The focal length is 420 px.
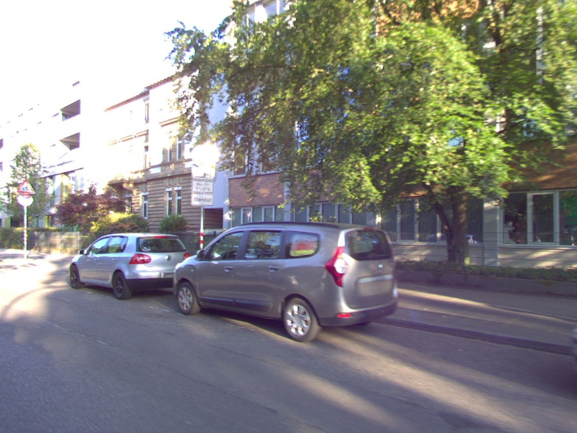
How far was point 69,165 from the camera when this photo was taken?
38.5 m

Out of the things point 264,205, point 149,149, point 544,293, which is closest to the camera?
point 544,293

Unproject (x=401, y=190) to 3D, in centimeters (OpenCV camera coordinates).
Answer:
(327, -73, 1207)

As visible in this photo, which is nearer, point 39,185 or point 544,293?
point 544,293

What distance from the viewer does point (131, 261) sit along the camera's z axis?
9349 mm

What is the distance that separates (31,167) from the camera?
3747 cm

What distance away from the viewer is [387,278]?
5.94 metres

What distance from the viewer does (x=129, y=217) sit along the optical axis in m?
25.1

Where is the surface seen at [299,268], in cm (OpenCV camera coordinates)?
(16, 70, 580)

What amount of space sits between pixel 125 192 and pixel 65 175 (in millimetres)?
9269

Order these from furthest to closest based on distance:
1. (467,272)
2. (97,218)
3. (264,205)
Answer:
(97,218) → (264,205) → (467,272)

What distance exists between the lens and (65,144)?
41091 mm

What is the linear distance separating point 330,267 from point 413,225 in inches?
438

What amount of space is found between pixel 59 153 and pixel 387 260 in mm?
42317

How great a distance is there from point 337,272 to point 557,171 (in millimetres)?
10527

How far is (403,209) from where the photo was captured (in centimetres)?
1423

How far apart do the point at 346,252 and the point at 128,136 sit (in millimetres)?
33128

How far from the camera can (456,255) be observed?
12008 mm

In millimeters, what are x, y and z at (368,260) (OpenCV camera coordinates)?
(1102, 589, 5701)

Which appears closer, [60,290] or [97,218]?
[60,290]

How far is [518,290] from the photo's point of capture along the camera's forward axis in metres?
9.45

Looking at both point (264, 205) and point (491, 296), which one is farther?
point (264, 205)

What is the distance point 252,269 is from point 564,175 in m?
10.8
